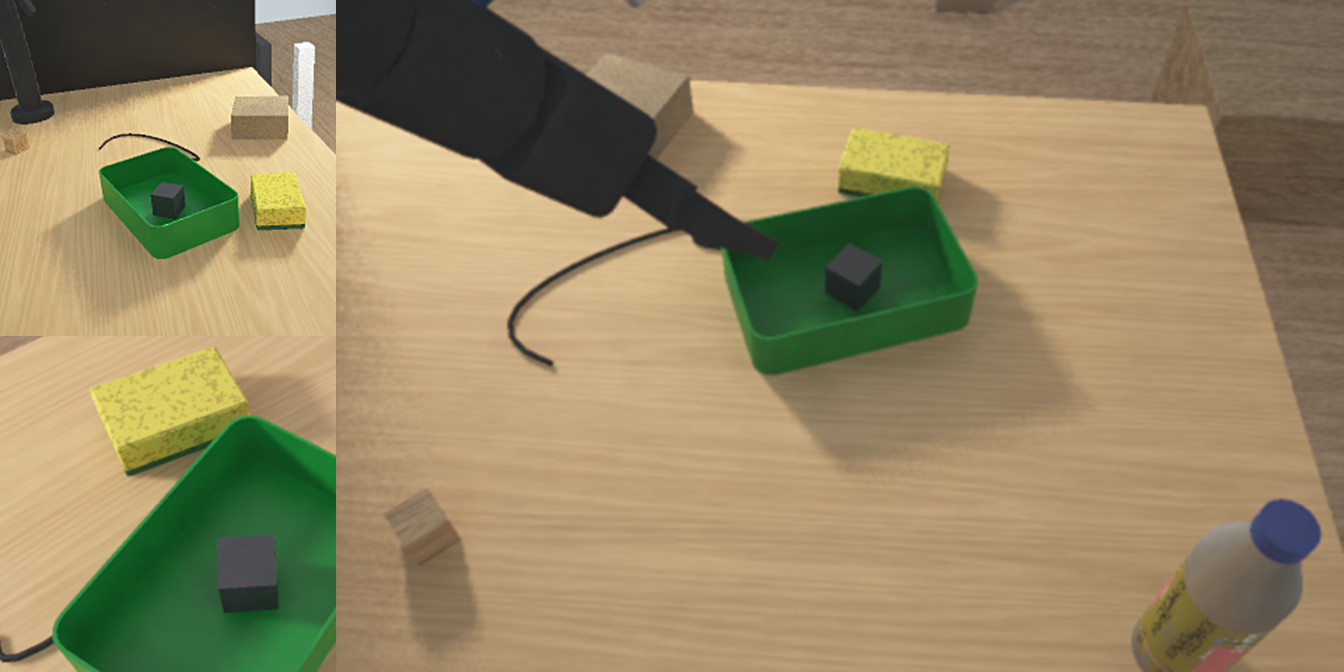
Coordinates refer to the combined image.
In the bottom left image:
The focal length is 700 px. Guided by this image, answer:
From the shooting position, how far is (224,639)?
0.426 m

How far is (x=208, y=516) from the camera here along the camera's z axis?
1.560 ft

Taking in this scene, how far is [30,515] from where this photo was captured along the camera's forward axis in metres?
0.503

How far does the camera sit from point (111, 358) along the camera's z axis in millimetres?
573

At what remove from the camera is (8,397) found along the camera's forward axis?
1.855 feet

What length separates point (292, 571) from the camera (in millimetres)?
442

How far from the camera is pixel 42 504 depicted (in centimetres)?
50.6
